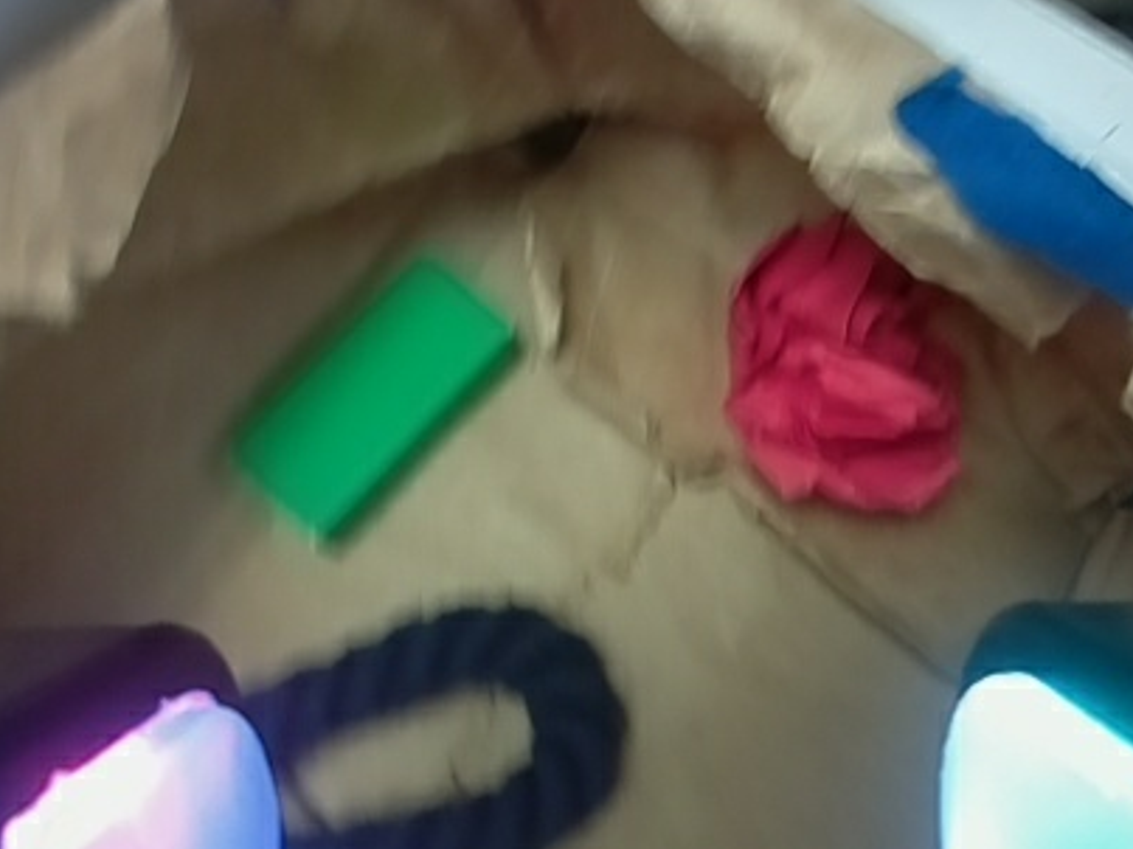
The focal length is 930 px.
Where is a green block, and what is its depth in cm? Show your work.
Location: (375, 397)
Edges: (269, 499), (475, 292)
Size in pixels = √((475 − 269)² + (499 − 292)²) = 292 px
Real size ≈ 6.3 cm
Depth = focal length × real size ÷ size in pixels = 930 × 6.3 ÷ 292 = 20.1 cm
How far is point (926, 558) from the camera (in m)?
0.20
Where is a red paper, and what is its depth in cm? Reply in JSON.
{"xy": [850, 369], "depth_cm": 17.7}
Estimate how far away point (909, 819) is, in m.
0.19
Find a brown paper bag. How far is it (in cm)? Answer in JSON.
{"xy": [63, 215], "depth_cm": 12.4}
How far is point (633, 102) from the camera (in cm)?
18.7
